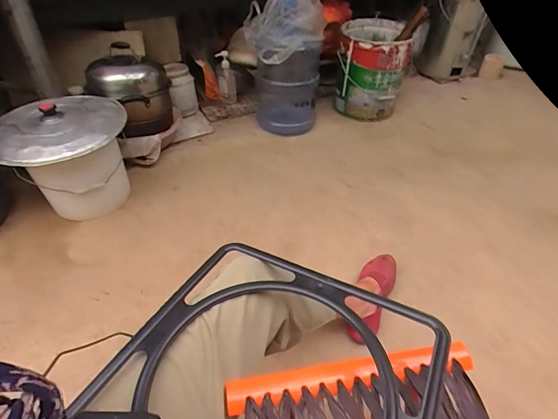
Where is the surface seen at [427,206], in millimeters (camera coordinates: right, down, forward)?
(494, -10, 1146)

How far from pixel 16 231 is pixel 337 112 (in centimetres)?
124.8

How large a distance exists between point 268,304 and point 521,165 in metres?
1.231

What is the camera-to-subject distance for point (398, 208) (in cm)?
114.3

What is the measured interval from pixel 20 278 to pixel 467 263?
1.228m

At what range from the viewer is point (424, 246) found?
3.375ft

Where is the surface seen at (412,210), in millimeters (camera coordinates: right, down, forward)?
(439, 4, 1135)

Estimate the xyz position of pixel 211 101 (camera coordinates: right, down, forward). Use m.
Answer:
(-0.317, -0.508, 1.620)

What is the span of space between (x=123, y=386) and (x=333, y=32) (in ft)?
5.018

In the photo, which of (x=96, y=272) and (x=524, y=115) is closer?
(x=96, y=272)

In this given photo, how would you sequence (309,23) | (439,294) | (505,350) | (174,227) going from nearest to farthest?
(505,350), (439,294), (174,227), (309,23)

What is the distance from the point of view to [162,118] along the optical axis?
1253mm

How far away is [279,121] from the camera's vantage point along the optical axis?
1.402 metres

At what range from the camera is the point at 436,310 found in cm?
86.2

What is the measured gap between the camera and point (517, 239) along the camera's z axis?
3.532 feet

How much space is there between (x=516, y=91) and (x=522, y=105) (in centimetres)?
15.8

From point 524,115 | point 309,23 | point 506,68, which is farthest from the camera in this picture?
point 506,68

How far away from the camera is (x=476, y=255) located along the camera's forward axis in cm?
102.0

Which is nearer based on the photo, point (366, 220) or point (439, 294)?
point (439, 294)

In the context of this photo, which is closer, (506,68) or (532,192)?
(532,192)

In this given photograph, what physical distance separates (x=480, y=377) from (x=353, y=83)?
110.2cm

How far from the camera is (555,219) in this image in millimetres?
1124

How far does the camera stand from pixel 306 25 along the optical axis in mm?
1128
